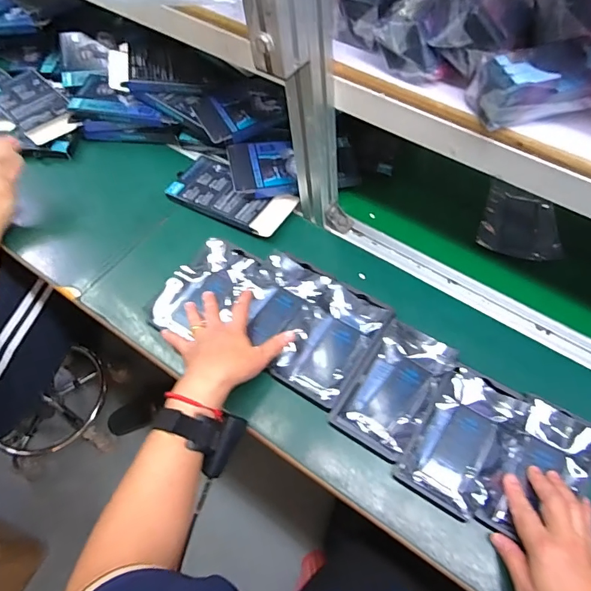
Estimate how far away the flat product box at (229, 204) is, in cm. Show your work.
Endpoints: (180, 173), (285, 221)
Actual size ≈ 17.7 cm
Size in the image = √((285 - 180)² + (221 - 173)²) = 115 px
Focal length ≈ 430 px
Distance = focal length × actual size / size in the image = 430 × 17.7 / 115 = 66.2 cm
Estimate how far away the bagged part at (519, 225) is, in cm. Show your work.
Endpoints: (477, 229), (563, 251)
Actual size ≈ 13.3 cm
Size in the image = √((563 - 477)² + (251 - 229)²) = 89 px
Distance = focal length × actual size / size in the image = 430 × 13.3 / 89 = 64.3 cm
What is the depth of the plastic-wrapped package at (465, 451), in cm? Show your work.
Endpoints: (493, 381), (428, 499)
Actual size ≈ 15.6 cm
Size in the image = √((493 - 428)² + (499 - 381)²) = 135 px
Distance = focal length × actual size / size in the image = 430 × 15.6 / 135 = 49.7 cm
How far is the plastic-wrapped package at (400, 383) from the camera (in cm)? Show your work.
Endpoints: (429, 336), (360, 443)
Actual size ≈ 15.5 cm
Size in the image = √((429 - 360)² + (443 - 336)²) = 127 px
Distance = focal length × actual size / size in the image = 430 × 15.5 / 127 = 52.5 cm
